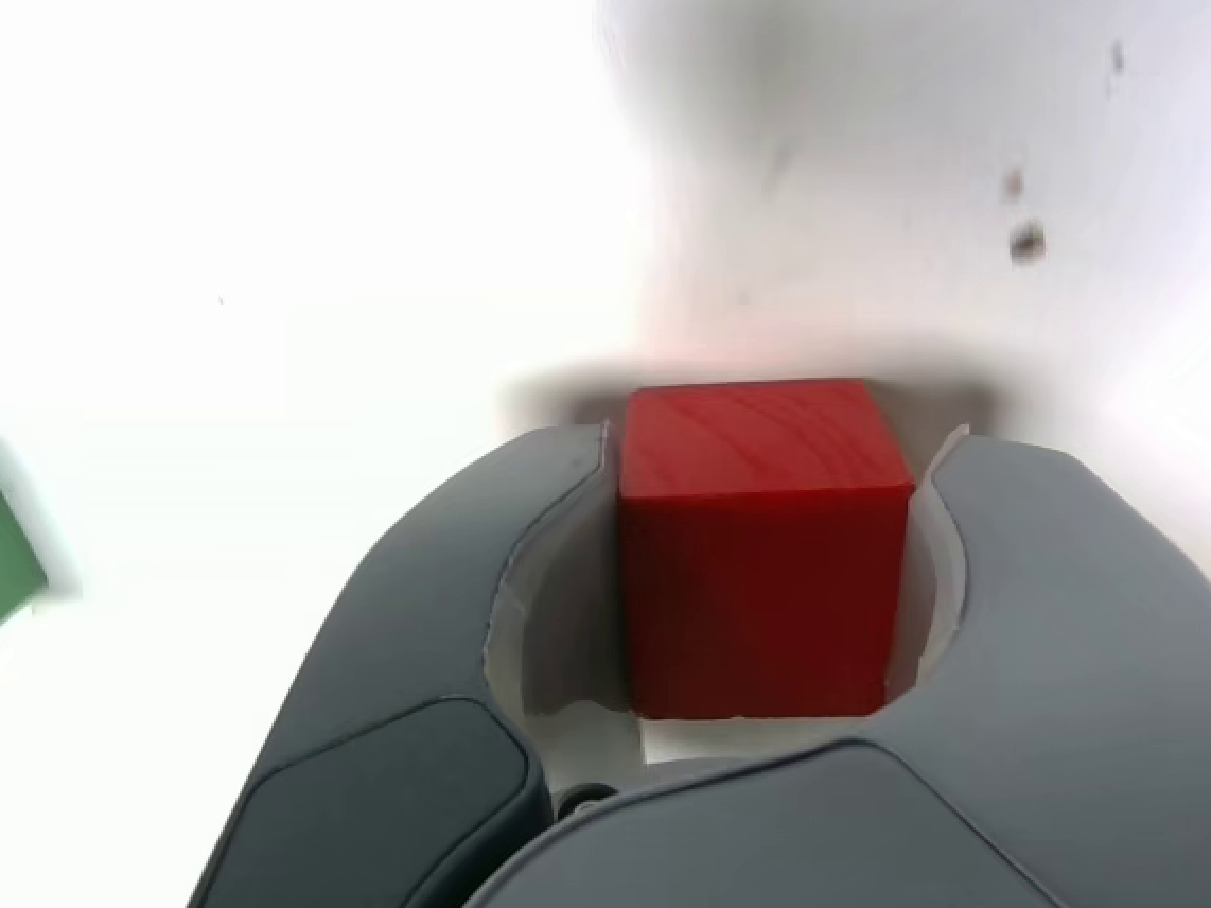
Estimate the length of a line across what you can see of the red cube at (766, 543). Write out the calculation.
Actual size: about 5.4 cm
Endpoints: (763, 386), (770, 716)
Size in pixels = sqrt((770 - 763)^2 + (716 - 386)^2) = 330 px
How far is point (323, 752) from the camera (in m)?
0.071
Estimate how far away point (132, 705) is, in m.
0.194
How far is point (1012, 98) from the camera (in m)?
0.121
